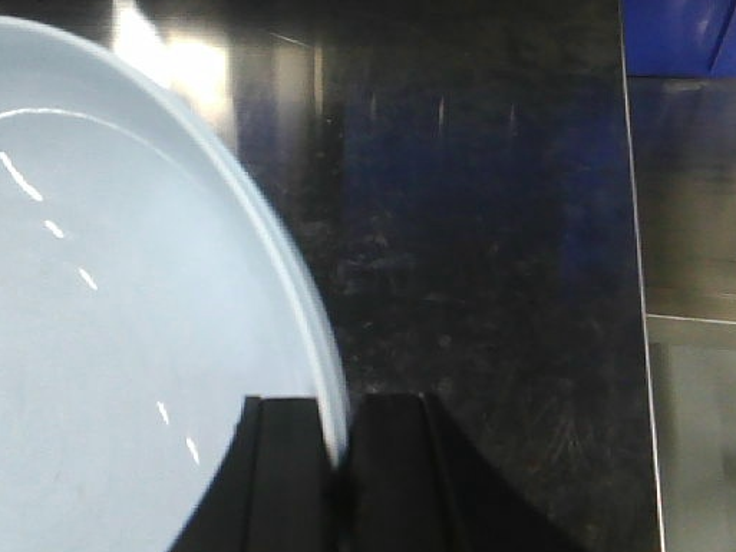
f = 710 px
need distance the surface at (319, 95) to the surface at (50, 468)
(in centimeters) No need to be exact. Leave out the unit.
37
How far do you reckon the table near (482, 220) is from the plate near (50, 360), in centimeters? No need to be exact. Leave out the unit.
29
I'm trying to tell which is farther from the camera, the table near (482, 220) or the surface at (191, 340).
table near (482, 220)
